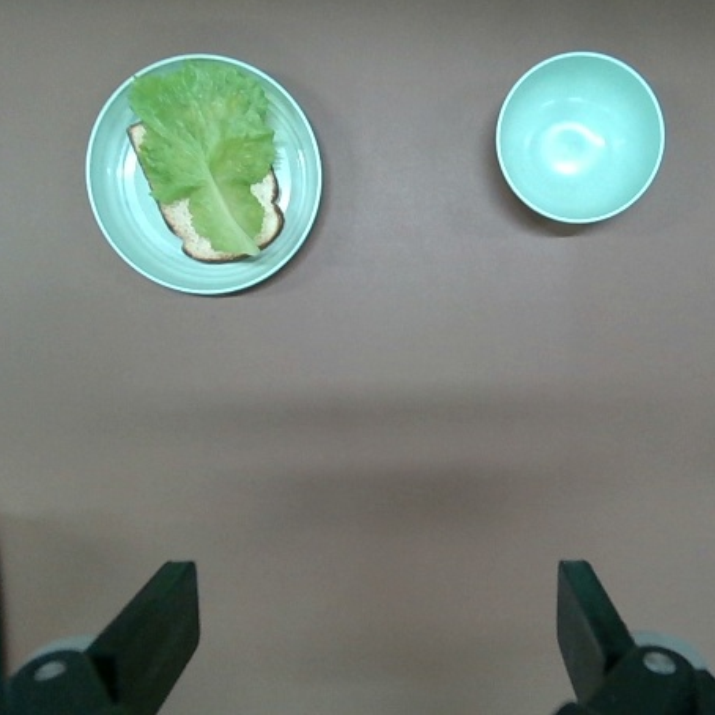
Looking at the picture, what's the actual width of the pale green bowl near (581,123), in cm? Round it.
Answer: 13 cm
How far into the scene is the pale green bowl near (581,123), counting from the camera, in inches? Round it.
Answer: 21 in
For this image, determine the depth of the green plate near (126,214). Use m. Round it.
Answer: 0.53 m
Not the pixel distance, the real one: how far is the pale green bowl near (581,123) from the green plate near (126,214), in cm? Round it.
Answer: 40 cm
